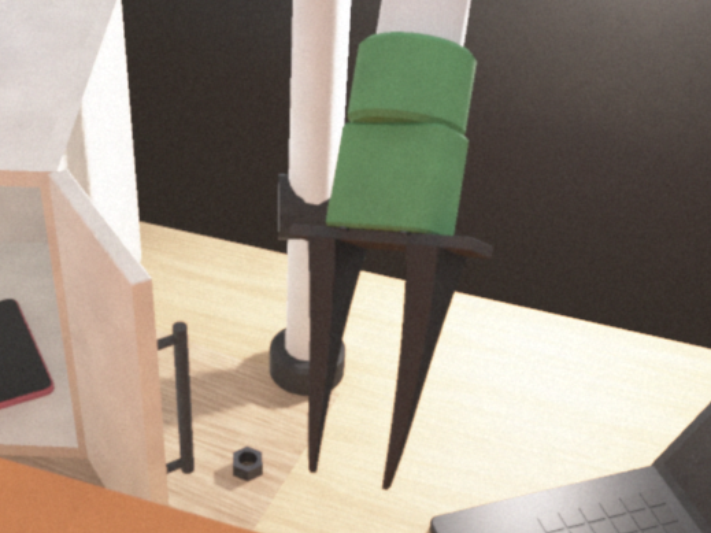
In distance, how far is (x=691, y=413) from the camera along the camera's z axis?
107.2 centimetres

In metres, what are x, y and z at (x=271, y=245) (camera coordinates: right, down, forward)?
(-0.117, -0.029, 1.595)

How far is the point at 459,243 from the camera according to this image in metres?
0.516

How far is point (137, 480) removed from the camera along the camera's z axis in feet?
2.777

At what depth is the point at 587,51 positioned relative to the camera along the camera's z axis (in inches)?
51.05

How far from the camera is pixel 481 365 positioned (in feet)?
3.628

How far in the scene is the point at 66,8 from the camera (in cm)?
99.3

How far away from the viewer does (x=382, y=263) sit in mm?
1558

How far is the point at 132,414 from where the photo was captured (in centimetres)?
80.0

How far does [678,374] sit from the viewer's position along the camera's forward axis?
111.2 cm

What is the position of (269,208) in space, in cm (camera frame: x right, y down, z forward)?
(-11.8, -7.9, 155.7)

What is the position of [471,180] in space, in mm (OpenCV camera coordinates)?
(145, -108, 1439)

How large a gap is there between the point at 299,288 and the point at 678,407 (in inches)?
14.79
